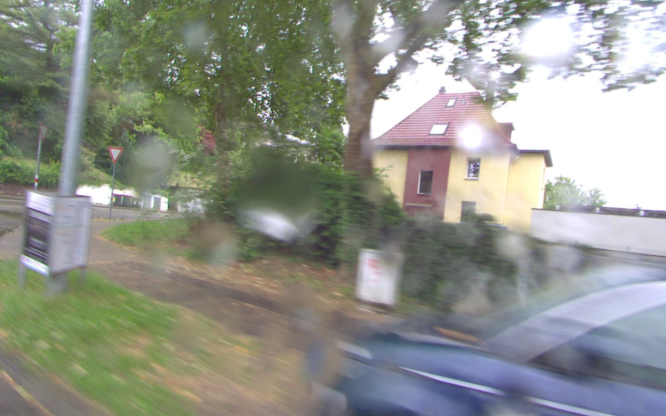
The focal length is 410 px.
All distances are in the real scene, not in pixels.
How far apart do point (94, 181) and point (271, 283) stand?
31970 millimetres

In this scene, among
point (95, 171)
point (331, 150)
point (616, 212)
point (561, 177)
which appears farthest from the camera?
point (561, 177)

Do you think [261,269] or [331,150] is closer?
[261,269]

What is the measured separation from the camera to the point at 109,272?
6.48m

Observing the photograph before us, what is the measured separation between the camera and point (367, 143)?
8416mm

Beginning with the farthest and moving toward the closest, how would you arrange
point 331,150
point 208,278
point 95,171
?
point 95,171, point 331,150, point 208,278

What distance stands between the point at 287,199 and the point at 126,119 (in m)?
58.2

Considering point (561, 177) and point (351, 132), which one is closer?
point (351, 132)

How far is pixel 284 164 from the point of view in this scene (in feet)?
33.3

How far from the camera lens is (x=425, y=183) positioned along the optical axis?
1269 inches

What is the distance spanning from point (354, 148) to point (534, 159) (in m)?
22.4

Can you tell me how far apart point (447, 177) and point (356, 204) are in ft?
71.2

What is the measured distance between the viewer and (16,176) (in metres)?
28.8

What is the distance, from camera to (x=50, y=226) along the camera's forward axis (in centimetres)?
459

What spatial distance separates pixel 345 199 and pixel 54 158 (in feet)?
117

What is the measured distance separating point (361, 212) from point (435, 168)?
72.1 ft

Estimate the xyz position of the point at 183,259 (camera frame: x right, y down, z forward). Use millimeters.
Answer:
(-3568, 1198, 9749)

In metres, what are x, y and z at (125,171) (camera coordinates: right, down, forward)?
(-18.43, -3.09, 36.66)

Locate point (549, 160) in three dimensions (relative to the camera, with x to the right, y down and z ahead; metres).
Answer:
(15.23, -3.19, 28.33)

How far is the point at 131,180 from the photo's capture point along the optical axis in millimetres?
37105

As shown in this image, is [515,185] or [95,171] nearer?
[515,185]

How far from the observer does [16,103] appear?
3805cm

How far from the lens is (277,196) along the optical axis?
10.0 meters
